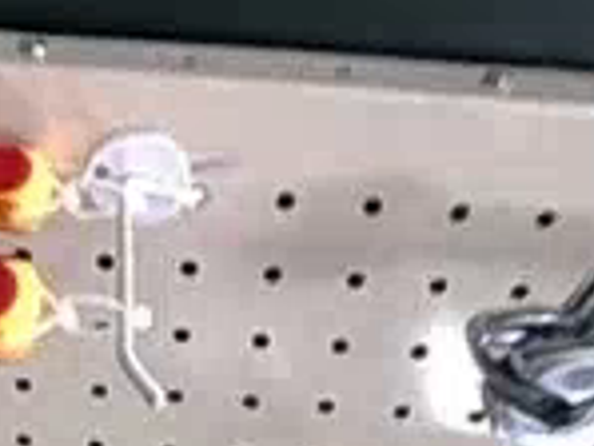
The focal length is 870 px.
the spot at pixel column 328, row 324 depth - 31.9cm.
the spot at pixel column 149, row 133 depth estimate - 27.2cm.
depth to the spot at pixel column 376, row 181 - 29.3cm.
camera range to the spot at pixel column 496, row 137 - 29.1cm.
